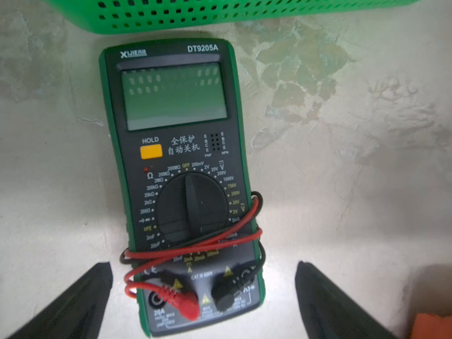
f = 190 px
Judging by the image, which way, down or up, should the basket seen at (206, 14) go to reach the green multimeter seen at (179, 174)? Down
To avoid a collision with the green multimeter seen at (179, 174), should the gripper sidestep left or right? Right
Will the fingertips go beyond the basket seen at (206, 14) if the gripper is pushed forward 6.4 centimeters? Nope
